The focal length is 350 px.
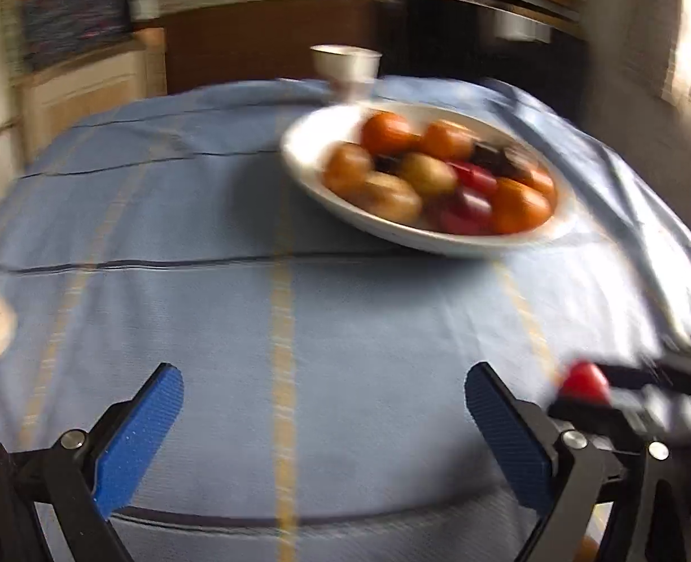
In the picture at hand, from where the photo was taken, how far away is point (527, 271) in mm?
242

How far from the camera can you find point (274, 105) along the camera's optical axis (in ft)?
1.466

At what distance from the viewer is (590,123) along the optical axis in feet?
4.099

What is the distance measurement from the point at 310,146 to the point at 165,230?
14.8 cm

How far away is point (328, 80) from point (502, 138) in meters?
0.243

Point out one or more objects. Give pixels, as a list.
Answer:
- small orange fruit (583, 559)

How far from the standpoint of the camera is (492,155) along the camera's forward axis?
0.814ft

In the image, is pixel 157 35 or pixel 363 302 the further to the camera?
pixel 157 35

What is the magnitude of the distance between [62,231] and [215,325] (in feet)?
0.671

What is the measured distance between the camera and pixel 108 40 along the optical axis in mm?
865

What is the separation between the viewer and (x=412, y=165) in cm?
24.5

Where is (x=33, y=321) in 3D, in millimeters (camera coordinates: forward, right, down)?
(177, -228, 32)

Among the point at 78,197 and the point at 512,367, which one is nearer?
the point at 512,367

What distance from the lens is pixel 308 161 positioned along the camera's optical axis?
280 mm

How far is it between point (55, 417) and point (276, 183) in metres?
0.255

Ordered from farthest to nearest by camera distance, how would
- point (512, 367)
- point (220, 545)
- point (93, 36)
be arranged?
1. point (93, 36)
2. point (512, 367)
3. point (220, 545)

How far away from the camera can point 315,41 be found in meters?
1.025

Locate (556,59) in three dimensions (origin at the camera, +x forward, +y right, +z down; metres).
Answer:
(1.049, 0.918, -0.925)
